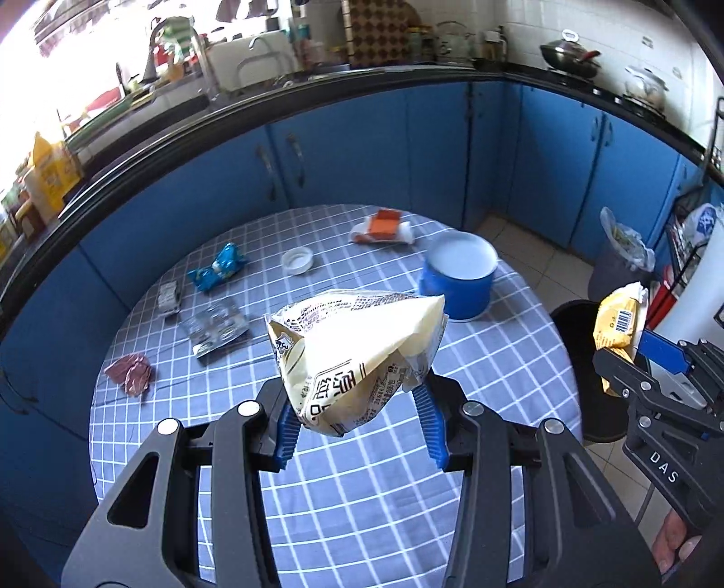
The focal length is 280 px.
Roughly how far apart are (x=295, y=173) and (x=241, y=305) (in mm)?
295

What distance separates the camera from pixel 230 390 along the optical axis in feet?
0.774

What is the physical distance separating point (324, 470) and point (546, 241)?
4.694 ft

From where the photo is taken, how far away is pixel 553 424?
0.206 feet

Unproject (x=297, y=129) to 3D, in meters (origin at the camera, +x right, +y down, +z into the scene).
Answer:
(-0.115, -0.290, 0.432)

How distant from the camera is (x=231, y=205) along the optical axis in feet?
1.388

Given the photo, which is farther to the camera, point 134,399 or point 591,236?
point 591,236

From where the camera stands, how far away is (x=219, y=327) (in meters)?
0.282

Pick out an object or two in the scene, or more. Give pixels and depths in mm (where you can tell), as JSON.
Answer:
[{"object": "white lid", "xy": [296, 261], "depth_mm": 341}, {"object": "blue wrapper", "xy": [216, 272], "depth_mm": 319}, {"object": "yellow wrapper", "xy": [617, 326]}, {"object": "checked tablecloth", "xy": [343, 511], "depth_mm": 159}, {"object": "orange packet", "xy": [382, 226], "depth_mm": 323}, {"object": "blister pack", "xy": [216, 326], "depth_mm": 283}]

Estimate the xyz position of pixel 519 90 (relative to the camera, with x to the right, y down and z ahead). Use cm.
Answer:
(65.4, -83.5, 79.5)

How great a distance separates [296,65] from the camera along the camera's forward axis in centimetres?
69.7

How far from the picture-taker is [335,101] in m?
0.451

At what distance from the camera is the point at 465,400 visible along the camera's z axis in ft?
0.268

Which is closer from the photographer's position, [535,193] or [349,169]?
[349,169]

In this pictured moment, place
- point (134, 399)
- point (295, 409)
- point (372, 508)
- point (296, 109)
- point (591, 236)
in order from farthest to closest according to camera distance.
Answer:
point (591, 236)
point (296, 109)
point (134, 399)
point (372, 508)
point (295, 409)

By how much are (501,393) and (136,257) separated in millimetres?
512

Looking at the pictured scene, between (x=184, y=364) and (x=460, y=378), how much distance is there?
0.929 ft

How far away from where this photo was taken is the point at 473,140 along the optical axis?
2.792 ft
